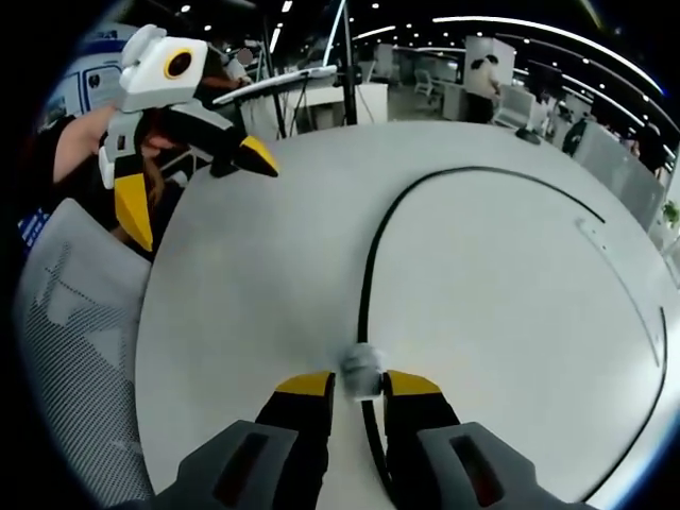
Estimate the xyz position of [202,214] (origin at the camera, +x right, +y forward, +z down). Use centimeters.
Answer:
(-20.2, 26.1, -7.1)

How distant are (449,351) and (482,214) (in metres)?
0.169

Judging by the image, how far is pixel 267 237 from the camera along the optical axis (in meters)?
0.215

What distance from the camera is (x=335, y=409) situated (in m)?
0.113

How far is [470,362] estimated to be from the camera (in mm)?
124

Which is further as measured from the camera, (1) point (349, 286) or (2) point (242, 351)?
(1) point (349, 286)

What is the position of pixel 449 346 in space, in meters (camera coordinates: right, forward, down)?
(0.068, 0.133, 0.055)

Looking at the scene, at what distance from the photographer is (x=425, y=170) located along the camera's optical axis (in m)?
0.288

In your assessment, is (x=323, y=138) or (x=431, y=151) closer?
(x=431, y=151)

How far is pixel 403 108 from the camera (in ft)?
10.818

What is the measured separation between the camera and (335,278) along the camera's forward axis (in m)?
0.176

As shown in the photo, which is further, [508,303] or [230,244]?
[230,244]

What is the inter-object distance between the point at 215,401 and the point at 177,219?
276 mm

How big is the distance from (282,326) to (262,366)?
0.032m

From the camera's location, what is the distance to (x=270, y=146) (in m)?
0.408

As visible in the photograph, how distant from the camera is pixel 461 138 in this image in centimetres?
39.9

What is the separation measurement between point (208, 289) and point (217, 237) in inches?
2.89

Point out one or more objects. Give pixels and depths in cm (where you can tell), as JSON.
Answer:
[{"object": "cable", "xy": [372, 256]}, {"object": "mesh chair", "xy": [73, 339]}, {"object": "gland", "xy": [361, 369], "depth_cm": 10.8}]
